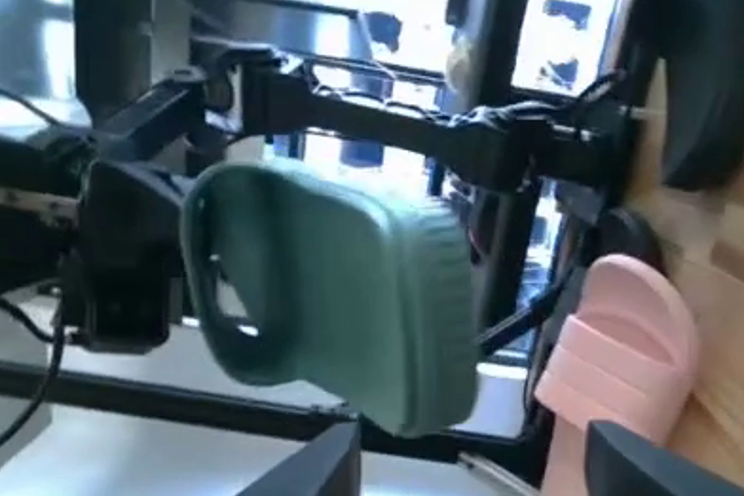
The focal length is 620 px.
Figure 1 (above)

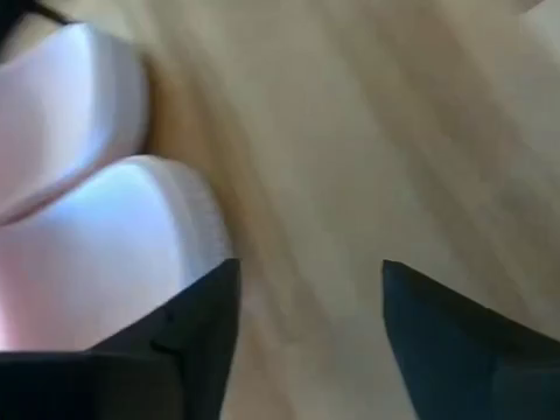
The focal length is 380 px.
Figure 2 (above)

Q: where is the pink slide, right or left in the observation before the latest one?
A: Right.
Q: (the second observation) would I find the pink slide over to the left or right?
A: Left.
